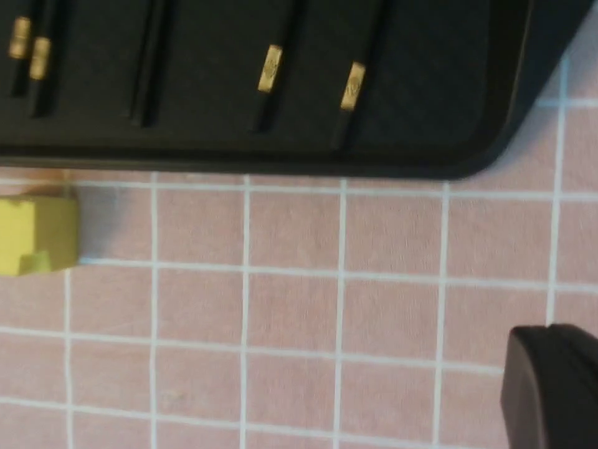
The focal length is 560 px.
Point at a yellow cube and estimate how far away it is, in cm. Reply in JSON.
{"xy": [22, 234], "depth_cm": 28.2}
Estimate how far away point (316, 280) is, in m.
0.294
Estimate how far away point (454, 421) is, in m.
0.289
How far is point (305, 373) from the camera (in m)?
0.300
